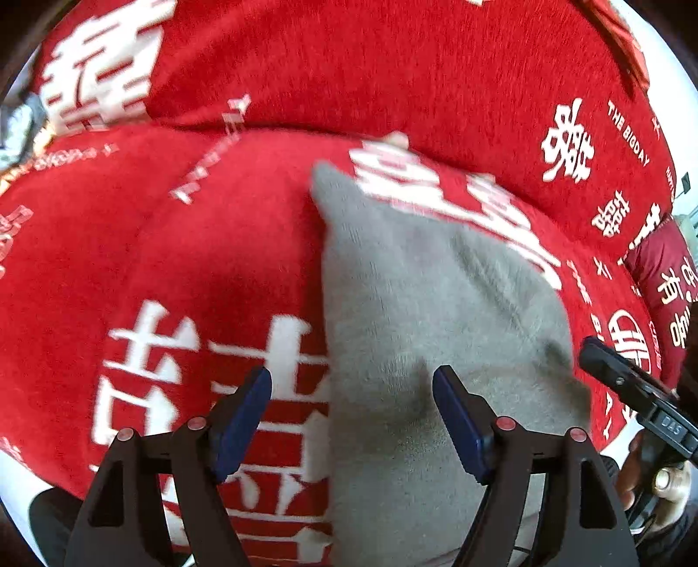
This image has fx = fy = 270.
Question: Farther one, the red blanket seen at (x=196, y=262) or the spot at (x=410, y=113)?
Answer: The spot at (x=410, y=113), I'd say.

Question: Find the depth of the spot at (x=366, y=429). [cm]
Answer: Approximately 12.3 centimetres.

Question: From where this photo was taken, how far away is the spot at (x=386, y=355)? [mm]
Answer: Roughly 138 millimetres from the viewpoint.

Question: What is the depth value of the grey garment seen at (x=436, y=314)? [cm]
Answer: It's 16.5 centimetres away.

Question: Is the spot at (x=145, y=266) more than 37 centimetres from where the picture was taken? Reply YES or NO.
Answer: NO

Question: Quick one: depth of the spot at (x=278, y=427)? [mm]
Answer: Approximately 147 millimetres.

